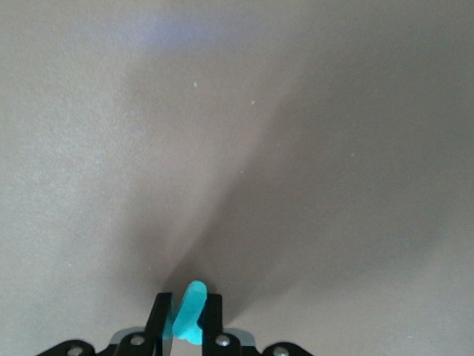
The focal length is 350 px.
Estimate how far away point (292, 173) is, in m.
0.146
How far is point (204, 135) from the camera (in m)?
0.142
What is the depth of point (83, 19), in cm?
13.1
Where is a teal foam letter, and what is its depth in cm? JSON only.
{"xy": [192, 307], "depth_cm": 14.7}
